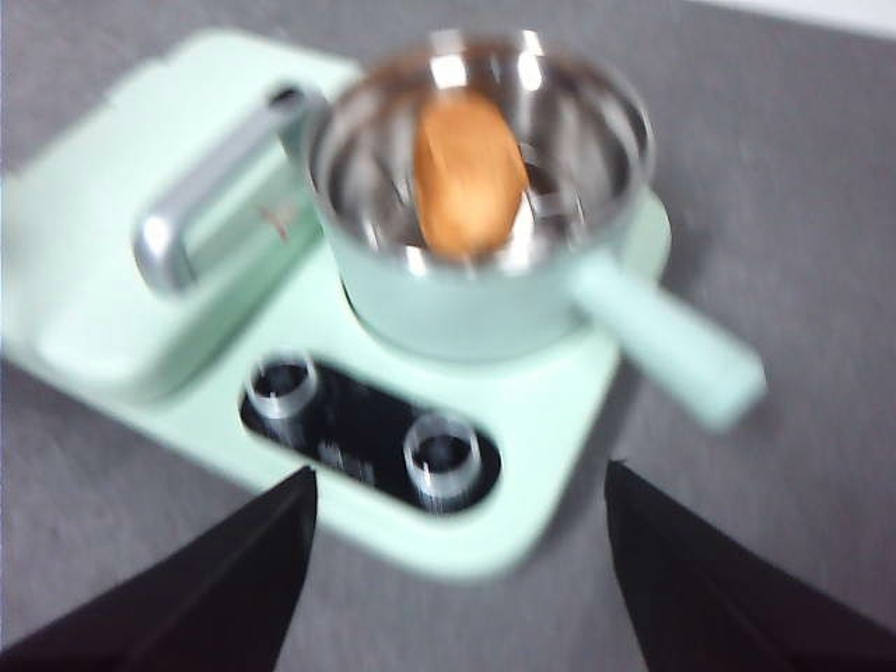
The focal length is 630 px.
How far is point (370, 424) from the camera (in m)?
0.30
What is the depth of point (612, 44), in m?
0.56
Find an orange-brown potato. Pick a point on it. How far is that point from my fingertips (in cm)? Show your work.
Where the fingertips would meet: at (464, 485), depth ≈ 12.3 cm
Orange-brown potato: at (471, 181), depth ≈ 28.0 cm
Forward = object depth - fingertip depth = 28.0 - 12.3 = 15.7 cm
Right of the fingertips ≈ 0.4 cm
Down from the fingertips ≈ -9.8 cm
Total distance = sqrt(forward^2 + right^2 + down^2) = sqrt(15.7^2 + 0.4^2 + (-9.8)^2) = 18.5 cm
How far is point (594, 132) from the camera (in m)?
0.31
